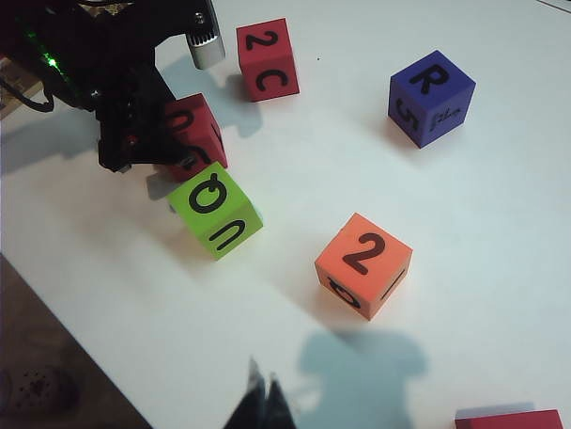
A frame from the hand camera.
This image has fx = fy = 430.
The orange block @ (362, 265): still ahead of the fingertips after they advance 10 cm in the direction they face? Return a boolean. True
Is the lime-green block @ (211, 204) located on the left relative to the gripper in this image? Return a boolean. True
Give the horizontal offset in the image from the fingertips to the orange block @ (362, 265). Measure in cm. Right 4.5 cm.
if the hand moves 10 cm straight ahead, does it still fall short of the lime-green block @ (211, 204)
Return a boolean. True
How far to go forward till I'm level with the red cube @ (266, 58) (cm)? Around 35.9 cm.
